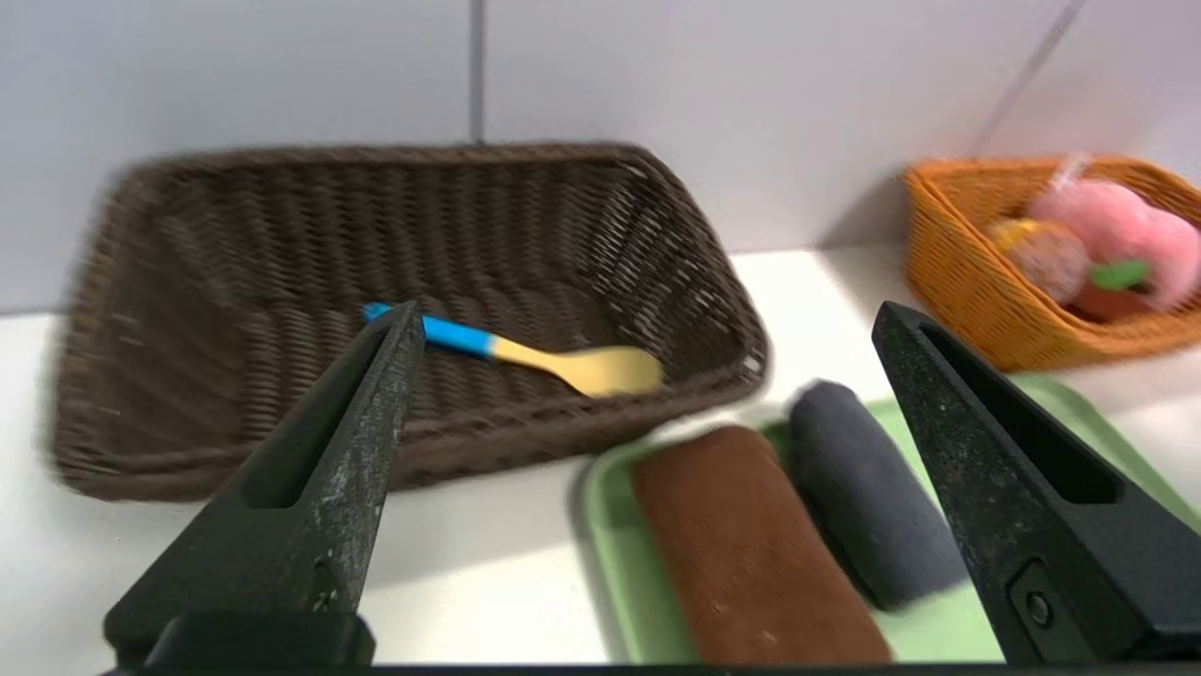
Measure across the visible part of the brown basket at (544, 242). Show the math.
True size ≈ 30.3 cm
Edges: (67, 334), (746, 293)
Apparent size = √((746 − 67)² + (334 − 293)²) = 680 px
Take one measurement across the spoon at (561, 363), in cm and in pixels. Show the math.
True size ≈ 14.0 cm
Edges: (437, 345), (661, 379)
Apparent size = √((661 − 437)² + (379 − 345)²) = 227 px
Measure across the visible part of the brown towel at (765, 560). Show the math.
True size ≈ 7.1 cm
Edges: (680, 606), (817, 533)
Apparent size = √((817 − 680)² + (606 − 533)²) = 155 px
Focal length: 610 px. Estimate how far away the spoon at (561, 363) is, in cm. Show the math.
Distance = focal length × true size ÷ apparent size = 610 × 14.0 ÷ 227 = 37.6 cm
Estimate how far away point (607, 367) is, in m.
0.38
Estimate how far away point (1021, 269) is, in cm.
45.2
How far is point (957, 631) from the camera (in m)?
0.31
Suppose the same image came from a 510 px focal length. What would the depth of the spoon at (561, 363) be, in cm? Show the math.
Distance = focal length × true size ÷ apparent size = 510 × 14.0 ÷ 227 = 31.5 cm
